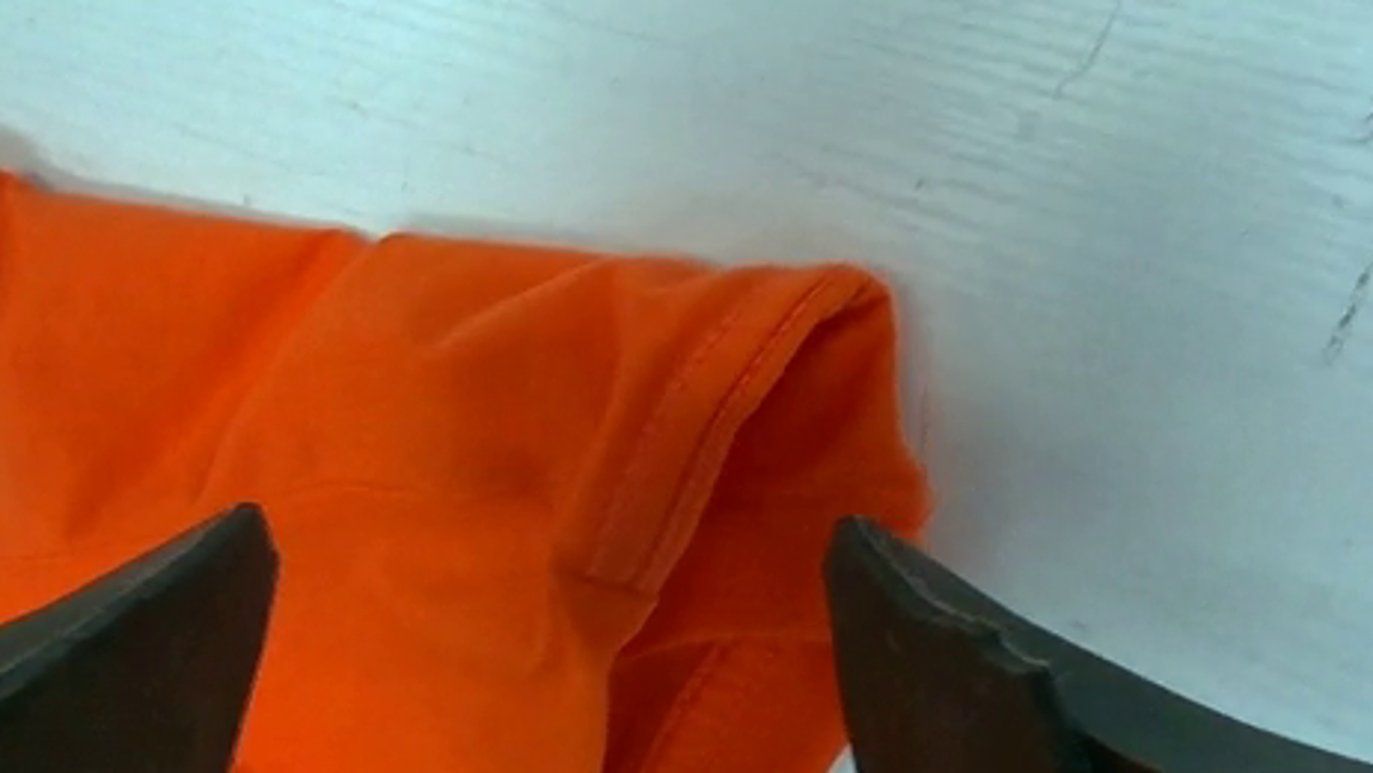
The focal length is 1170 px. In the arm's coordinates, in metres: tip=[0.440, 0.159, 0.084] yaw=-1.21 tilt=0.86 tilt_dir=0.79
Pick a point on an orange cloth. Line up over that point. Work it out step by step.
Orange cloth: at (551, 483)
Spot straight below the gripper: (669, 486)
Offset right in the image ≈ -0.026 m
Offset up in the image ≈ -0.003 m
Image right, in the arm's axes = (cos(yaw), sin(yaw)) = (cos(-1.21), sin(-1.21)) = (0.353, -0.936)
Image up, in the arm's axes = (-sin(yaw), cos(yaw)) = (0.936, 0.353)
Move = offset right · image right + offset up · image up = -0.026 · (0.353, -0.936) + (-0.003) · (0.936, 0.353) = (-0.012, 0.023) m
New position = tip + move = (0.440, 0.159) + (-0.012, 0.023) = (0.428, 0.182) m
Length of the move = √((-0.012)² + 0.023²) = 0.026 m
Already lined up (within 0.02 m)? 0.026 ≥ 0.02, so no
